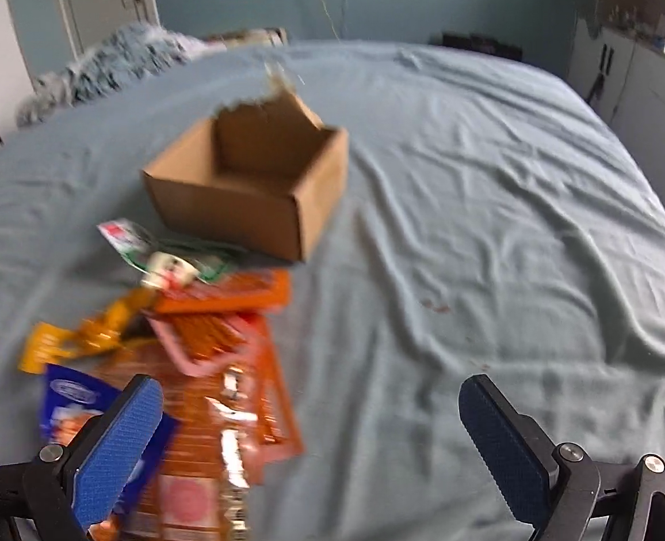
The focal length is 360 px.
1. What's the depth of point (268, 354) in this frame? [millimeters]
261
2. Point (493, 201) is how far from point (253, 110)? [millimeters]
303
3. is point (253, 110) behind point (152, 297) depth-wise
yes
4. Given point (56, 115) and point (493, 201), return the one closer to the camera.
point (493, 201)
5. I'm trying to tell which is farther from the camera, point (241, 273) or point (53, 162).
point (53, 162)
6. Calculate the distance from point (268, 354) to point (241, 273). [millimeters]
94
